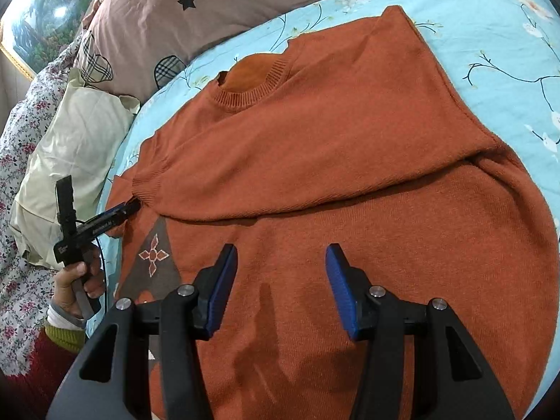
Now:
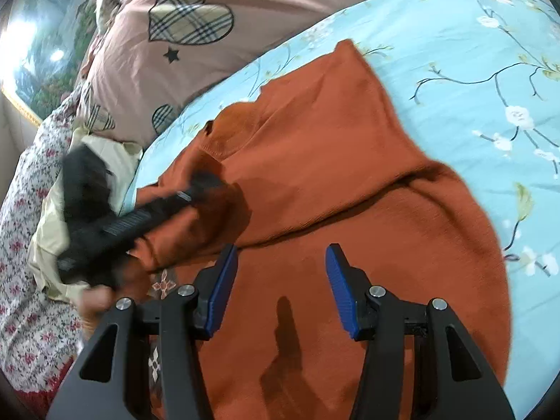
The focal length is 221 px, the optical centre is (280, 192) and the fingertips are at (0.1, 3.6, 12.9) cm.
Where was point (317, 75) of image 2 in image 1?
[359, 35]
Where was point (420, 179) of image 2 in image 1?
[489, 160]
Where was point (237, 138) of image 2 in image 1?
[256, 91]
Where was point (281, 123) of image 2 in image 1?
[312, 80]
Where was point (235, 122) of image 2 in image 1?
[255, 74]
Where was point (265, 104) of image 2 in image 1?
[293, 57]
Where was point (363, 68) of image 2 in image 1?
[416, 36]
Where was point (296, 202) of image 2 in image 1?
[332, 168]
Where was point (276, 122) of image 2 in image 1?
[305, 79]
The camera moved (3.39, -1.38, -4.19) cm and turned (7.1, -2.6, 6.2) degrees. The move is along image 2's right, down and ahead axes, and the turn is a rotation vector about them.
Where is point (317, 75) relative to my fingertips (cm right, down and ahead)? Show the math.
Match in image 1: (359, 35)
Lens distortion: too large to triangulate
Depth by eye ≈ 25.4 cm
Right of the camera ≈ 4.8 cm
Down from the camera ≈ -15.0 cm
From the fingertips = (right, down, depth) - fingertips = (4.8, -15.0, 25.4) - (0.1, 3.6, 12.9) = (4.7, -18.6, 12.5) cm
Between the fingers? no
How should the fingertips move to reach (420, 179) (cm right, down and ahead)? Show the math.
Match in image 1: (489, 160)
Lens distortion: too large to triangulate
Depth by eye ≈ 12.5 cm
Right of the camera ≈ 9.3 cm
Down from the camera ≈ -0.8 cm
From the fingertips = (right, down, depth) - fingertips = (9.3, -0.8, 12.5) - (0.1, 3.6, 12.9) = (9.2, -4.4, -0.4) cm
Between the fingers? no
